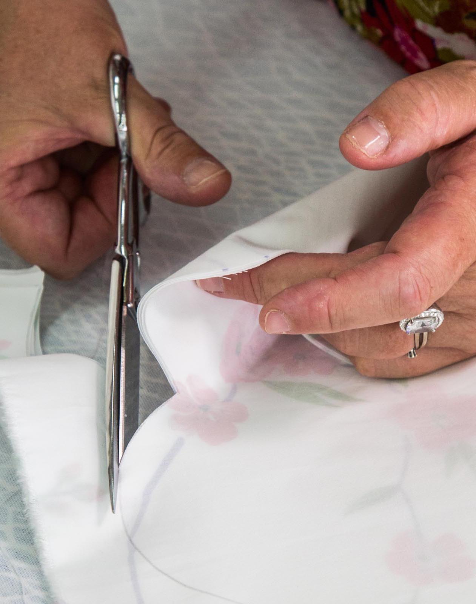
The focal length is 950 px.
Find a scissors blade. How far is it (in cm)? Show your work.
Location: (113, 377)
Edges: (113, 510), (114, 258)
Size in pixels = sqrt((114 - 113)^2 + (510 - 258)^2) = 252 px
Actual size ≈ 8.8 cm
Distance = focal length * actual size / size in pixels = 950 * 8.8 / 252 = 33.2 cm
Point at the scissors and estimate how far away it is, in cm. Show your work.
Location: (124, 290)
Edges: (113, 511), (124, 58)
Size in pixels = sqrt((124 - 113)^2 + (511 - 58)^2) = 453 px
Actual size ≈ 16.7 cm
Distance = focal length * actual size / size in pixels = 950 * 16.7 / 453 = 35.0 cm
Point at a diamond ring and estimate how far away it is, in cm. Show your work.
Location: (422, 327)
Edges: (407, 356), (438, 306)
Size in pixels = sqrt((438 - 407)^2 + (356 - 306)^2) = 59 px
Actual size ≈ 2.1 cm
Distance = focal length * actual size / size in pixels = 950 * 2.1 / 59 = 33.8 cm
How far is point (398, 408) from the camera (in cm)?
33.8
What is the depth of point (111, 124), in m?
0.41
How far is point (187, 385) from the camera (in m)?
0.35
